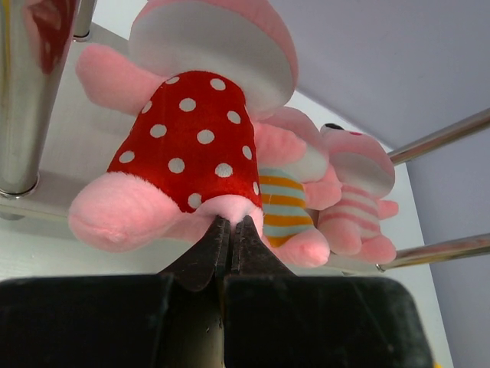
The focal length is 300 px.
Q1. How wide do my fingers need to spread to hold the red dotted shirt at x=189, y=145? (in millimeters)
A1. Around 69 mm, I'd say.

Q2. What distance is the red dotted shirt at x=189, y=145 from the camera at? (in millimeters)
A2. Looks like 143 mm.

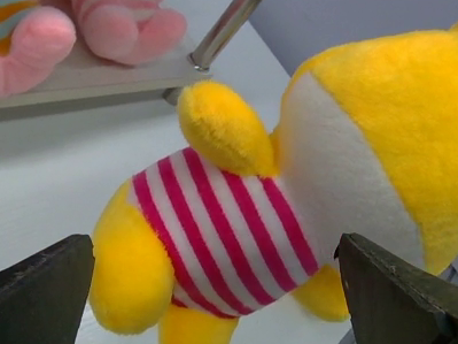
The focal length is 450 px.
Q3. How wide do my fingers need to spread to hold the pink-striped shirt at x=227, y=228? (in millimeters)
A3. Around 48 mm, I'd say.

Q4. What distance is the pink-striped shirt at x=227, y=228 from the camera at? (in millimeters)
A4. Looks like 166 mm.

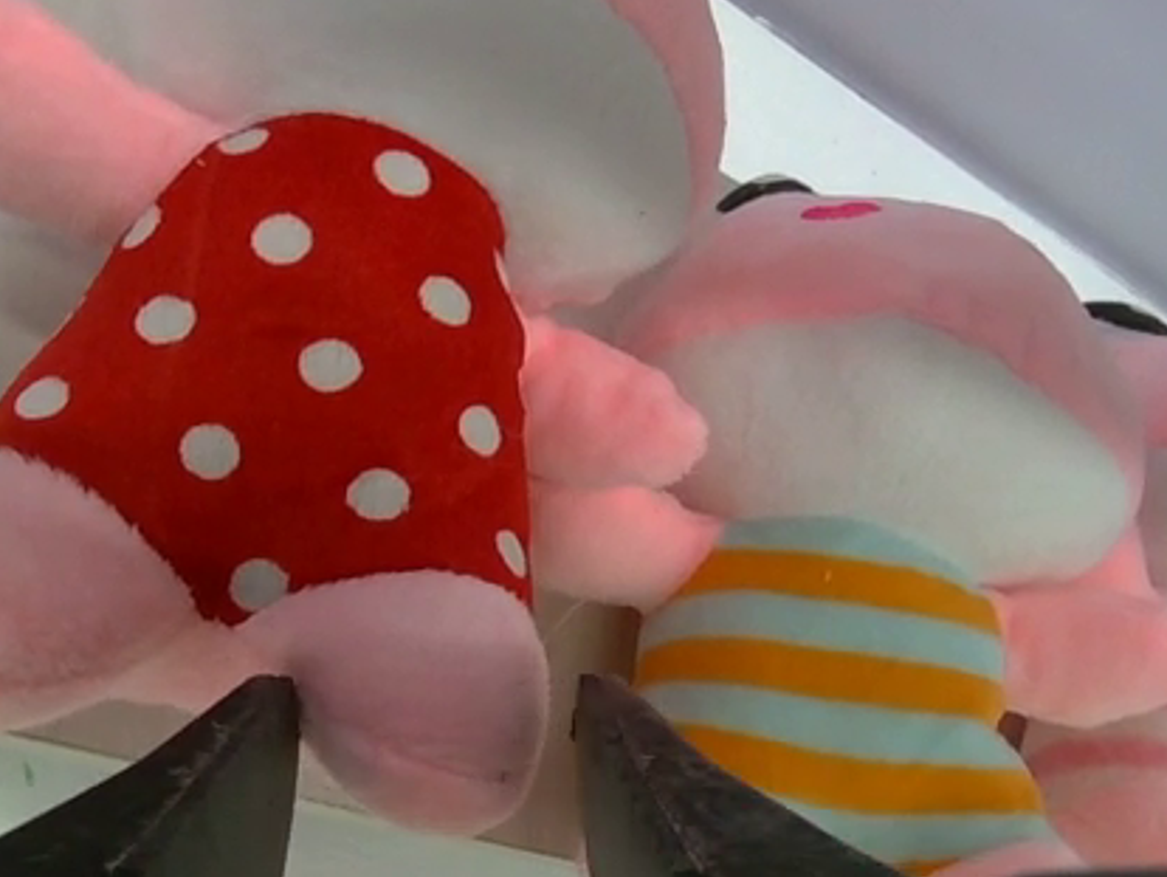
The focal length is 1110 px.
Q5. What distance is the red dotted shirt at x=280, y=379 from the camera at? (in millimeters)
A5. Looks like 150 mm.

